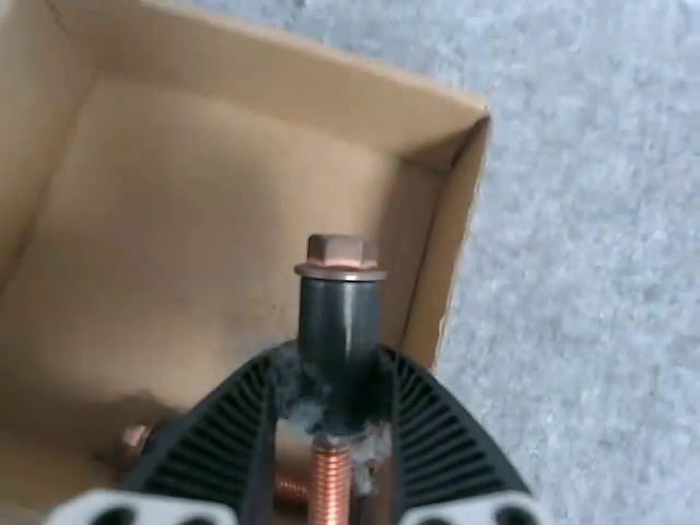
Relative to the camera, is the cardboard box at pixel column 187, row 219 farther off than the surface at column 69, row 481?
Yes.
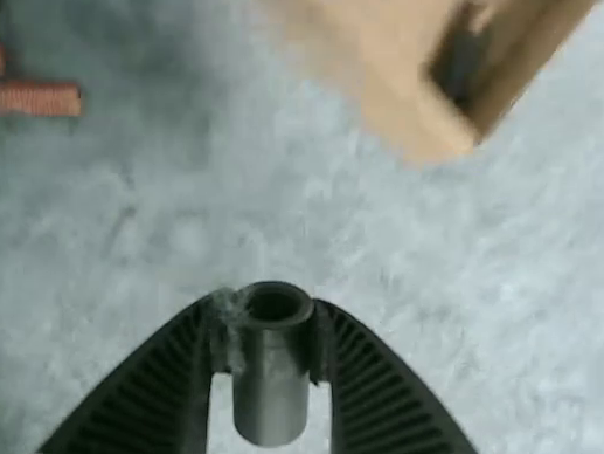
Relative to the camera, is the box at pixel column 380, row 70 farther off than the black sleeve at pixel column 271, row 379?
Yes.
